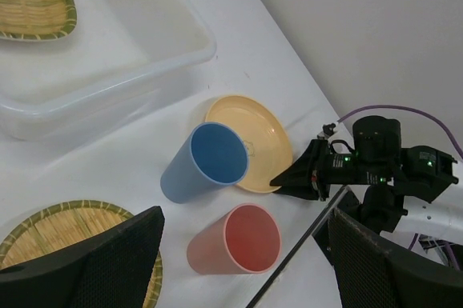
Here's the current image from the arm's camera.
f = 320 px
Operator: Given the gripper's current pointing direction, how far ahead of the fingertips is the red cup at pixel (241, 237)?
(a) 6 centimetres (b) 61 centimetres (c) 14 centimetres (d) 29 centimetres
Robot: c
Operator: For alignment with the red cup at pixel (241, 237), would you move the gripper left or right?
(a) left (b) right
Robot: a
